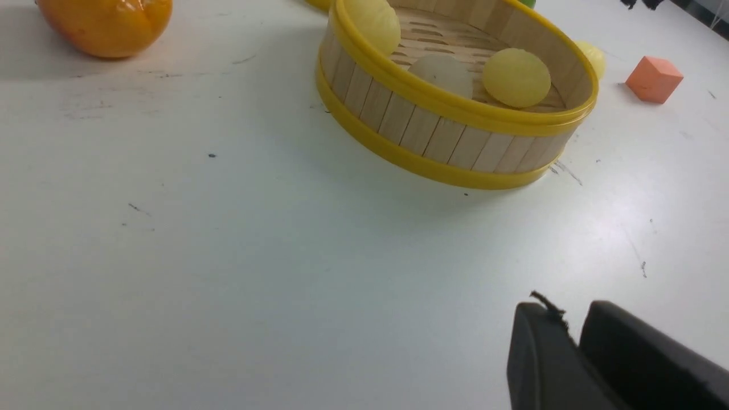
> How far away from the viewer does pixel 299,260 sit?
11.5 in
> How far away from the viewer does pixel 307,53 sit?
17.6 in
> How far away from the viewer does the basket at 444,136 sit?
13.9 in
